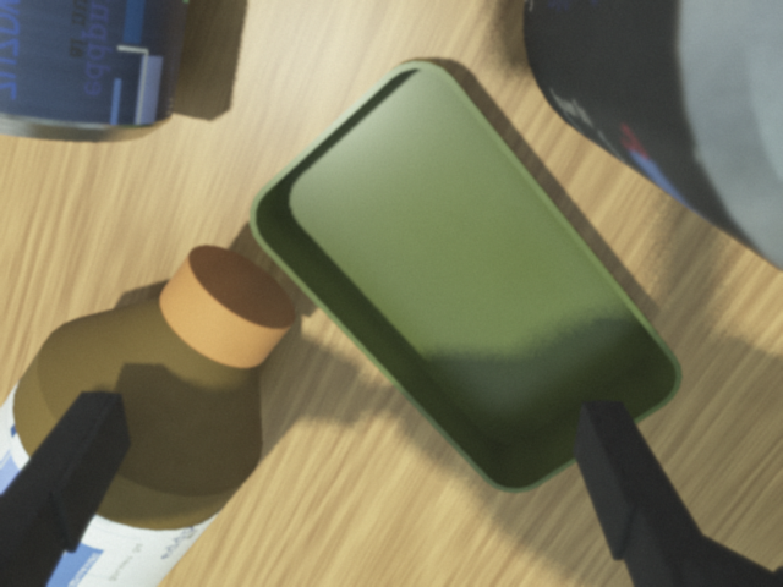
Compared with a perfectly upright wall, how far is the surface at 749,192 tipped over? 45 deg
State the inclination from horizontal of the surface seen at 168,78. 89 deg
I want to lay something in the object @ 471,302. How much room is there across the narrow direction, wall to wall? 0.058 m
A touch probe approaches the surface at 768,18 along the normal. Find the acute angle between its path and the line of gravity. 0 deg
